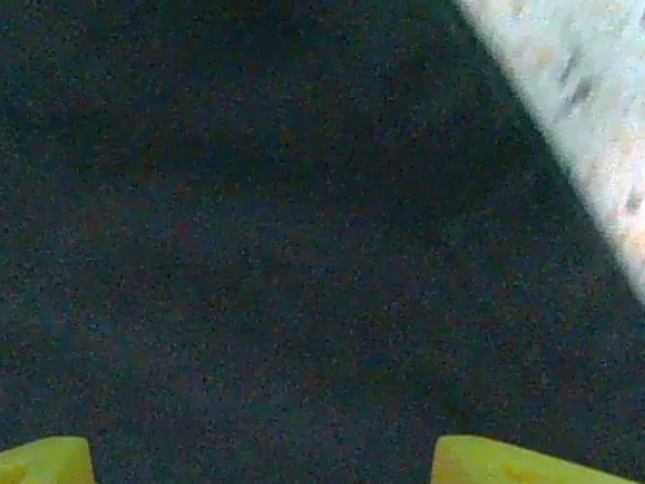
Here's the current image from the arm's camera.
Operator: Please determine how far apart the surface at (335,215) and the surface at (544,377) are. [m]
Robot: Roughly 0.05 meters.
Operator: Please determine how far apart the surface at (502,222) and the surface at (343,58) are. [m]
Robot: Roughly 0.04 meters.
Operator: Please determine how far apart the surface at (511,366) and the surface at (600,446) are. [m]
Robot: Roughly 0.02 meters.
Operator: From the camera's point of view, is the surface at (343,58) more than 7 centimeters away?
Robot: yes
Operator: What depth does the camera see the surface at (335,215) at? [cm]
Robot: Roughly 14 centimeters from the viewpoint.
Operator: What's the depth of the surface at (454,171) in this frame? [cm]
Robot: 13 centimeters, roughly.
